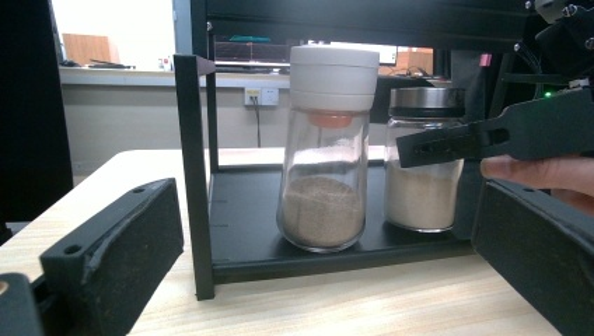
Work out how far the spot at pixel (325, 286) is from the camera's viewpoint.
approx. 24.6 cm

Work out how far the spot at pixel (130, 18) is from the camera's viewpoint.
approx. 364.3 cm

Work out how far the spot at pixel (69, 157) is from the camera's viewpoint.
approx. 119.8 cm

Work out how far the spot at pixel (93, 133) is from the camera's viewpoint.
approx. 157.8 cm

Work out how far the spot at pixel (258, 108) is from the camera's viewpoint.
approx. 174.9 cm

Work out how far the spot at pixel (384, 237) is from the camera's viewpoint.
approx. 28.8 cm

